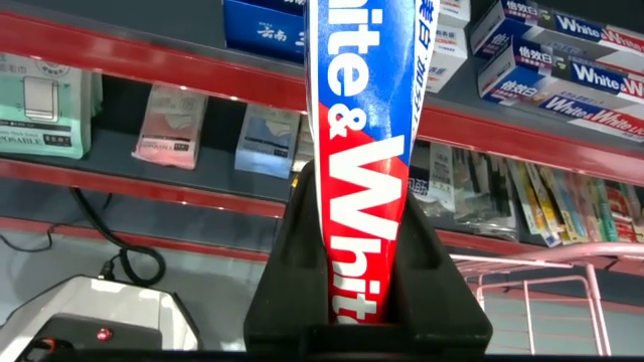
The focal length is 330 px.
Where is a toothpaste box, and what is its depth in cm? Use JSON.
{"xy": [537, 79], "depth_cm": 32.3}
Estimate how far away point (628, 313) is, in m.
1.35
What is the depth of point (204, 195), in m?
0.68
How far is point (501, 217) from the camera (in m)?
0.77
